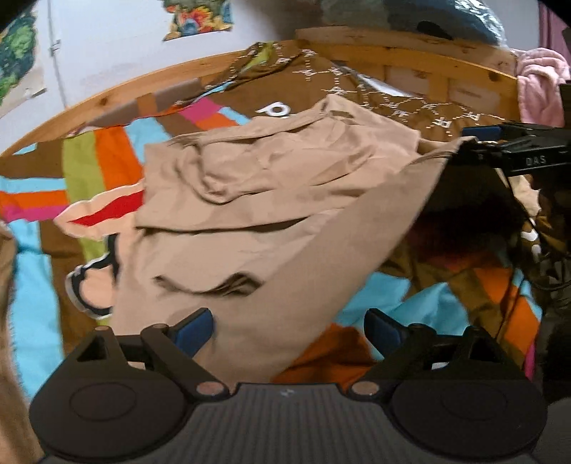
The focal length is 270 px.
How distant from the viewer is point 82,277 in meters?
0.251

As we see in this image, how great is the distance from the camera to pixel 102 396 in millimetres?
46

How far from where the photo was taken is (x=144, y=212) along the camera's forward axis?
0.314 m

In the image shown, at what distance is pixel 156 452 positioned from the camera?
0.035 m

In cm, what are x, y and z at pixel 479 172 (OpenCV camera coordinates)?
(17.6, -7.0, 19.0)

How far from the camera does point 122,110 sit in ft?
1.660

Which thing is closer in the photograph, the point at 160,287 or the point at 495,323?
the point at 495,323

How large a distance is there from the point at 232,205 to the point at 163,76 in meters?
0.504

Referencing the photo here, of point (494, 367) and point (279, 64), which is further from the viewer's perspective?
point (279, 64)

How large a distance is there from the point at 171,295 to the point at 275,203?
0.161m

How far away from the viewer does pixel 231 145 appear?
38.8 cm

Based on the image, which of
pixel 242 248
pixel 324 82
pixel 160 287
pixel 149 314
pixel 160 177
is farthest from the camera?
pixel 324 82

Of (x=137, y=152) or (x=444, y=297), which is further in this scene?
(x=137, y=152)

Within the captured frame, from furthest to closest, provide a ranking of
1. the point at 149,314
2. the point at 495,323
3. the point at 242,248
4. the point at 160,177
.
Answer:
the point at 160,177, the point at 242,248, the point at 149,314, the point at 495,323

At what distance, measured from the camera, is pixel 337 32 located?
2.000ft

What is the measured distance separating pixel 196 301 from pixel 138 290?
7.3 centimetres

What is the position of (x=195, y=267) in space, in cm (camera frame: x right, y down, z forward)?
(-9.6, 2.0, 26.2)

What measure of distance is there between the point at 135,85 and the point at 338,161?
556 mm

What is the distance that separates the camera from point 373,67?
0.594 m

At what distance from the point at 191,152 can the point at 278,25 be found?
2.306 ft

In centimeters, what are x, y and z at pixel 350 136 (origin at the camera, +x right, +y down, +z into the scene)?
(9.7, -17.6, 38.5)

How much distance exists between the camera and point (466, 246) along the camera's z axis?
251mm

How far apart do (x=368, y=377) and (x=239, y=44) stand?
933 mm
